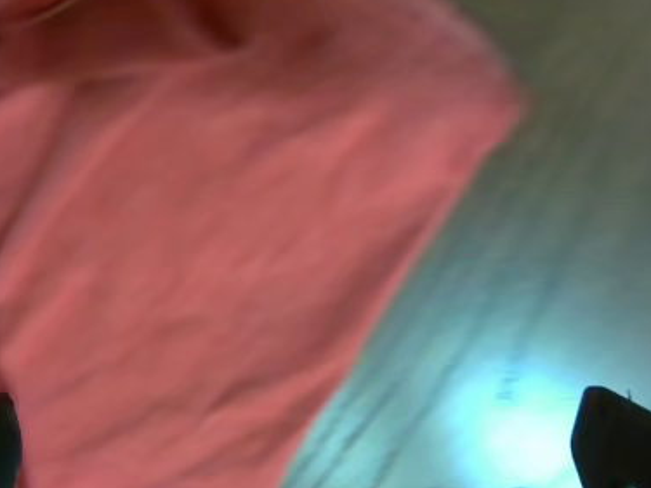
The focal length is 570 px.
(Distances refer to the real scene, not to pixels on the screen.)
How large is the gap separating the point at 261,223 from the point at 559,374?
120 mm

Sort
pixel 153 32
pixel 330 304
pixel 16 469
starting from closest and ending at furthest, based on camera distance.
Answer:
1. pixel 16 469
2. pixel 153 32
3. pixel 330 304

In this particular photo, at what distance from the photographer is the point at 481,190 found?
0.195 metres

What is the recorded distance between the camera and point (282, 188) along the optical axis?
7.65 inches

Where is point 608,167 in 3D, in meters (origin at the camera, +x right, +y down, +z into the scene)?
(0.095, -0.026, 0.194)

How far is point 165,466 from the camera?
21.7cm

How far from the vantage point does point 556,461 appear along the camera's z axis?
0.216m

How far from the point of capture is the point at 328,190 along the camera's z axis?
0.195 metres

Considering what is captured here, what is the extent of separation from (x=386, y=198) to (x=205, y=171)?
0.207ft

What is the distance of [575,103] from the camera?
18.9cm

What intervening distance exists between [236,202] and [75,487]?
0.433ft

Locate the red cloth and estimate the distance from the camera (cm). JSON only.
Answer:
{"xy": [89, 217], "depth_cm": 19.6}

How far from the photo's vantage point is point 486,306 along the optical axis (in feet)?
0.668

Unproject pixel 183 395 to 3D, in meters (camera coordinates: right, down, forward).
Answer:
(-0.054, 0.057, 0.210)

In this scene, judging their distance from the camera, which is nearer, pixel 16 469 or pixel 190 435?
pixel 16 469

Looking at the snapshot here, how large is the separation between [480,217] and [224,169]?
89 millimetres

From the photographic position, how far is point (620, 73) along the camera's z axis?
0.614 ft

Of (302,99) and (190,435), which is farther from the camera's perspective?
(190,435)
